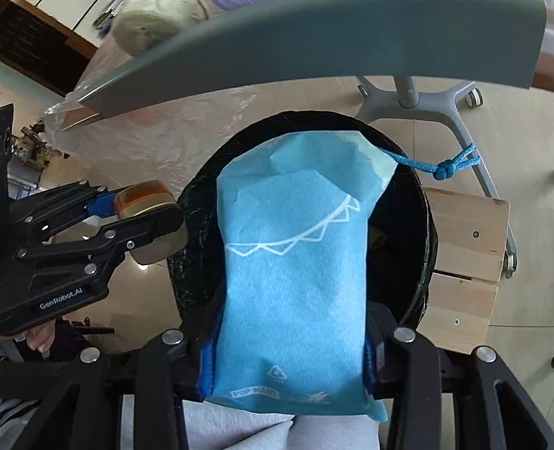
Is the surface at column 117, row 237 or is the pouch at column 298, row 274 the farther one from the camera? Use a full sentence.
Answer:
Of the surface at column 117, row 237 and the pouch at column 298, row 274, the one sitting further away is the surface at column 117, row 237.
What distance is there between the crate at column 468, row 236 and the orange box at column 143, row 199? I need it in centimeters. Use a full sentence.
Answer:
Measured point to point, the crate at column 468, row 236 and the orange box at column 143, row 199 are 35.7 centimeters apart.
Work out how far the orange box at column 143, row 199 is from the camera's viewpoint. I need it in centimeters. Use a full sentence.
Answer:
From the viewpoint of this photo, the orange box at column 143, row 199 is 16.4 centimeters away.
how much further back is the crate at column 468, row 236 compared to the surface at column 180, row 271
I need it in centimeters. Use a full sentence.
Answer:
Depth-wise, the crate at column 468, row 236 exceeds the surface at column 180, row 271 by 4.1 centimeters.
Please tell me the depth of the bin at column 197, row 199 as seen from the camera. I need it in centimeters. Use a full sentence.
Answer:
The bin at column 197, row 199 lies at roughly 27.9 centimeters from the camera.
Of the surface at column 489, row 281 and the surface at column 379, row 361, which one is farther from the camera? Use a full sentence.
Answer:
Given the surface at column 379, row 361 and the surface at column 489, row 281, the farther one from the lens is the surface at column 489, row 281.
